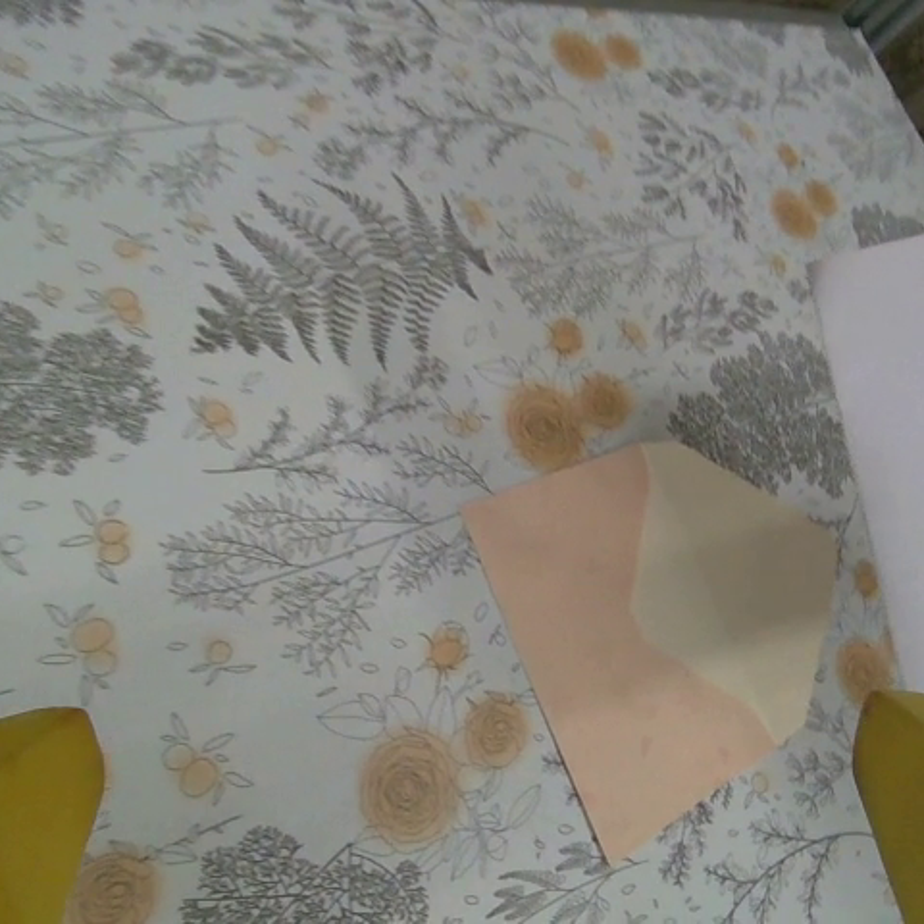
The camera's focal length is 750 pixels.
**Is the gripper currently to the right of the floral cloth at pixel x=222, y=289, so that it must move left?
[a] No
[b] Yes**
[b] Yes

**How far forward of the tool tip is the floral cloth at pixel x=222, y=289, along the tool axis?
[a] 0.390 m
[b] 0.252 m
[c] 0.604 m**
[b] 0.252 m

